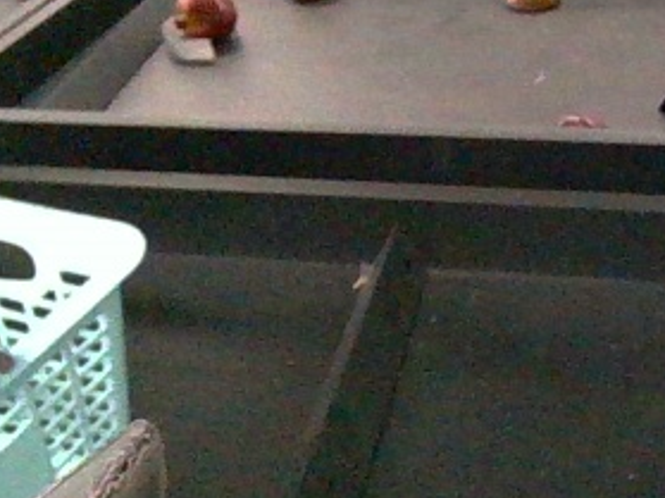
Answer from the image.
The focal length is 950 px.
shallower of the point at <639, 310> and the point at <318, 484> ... The point at <318, 484>.
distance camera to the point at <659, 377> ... 27.3 inches.
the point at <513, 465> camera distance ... 25.3 inches.
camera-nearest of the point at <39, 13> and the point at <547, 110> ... The point at <547, 110>.
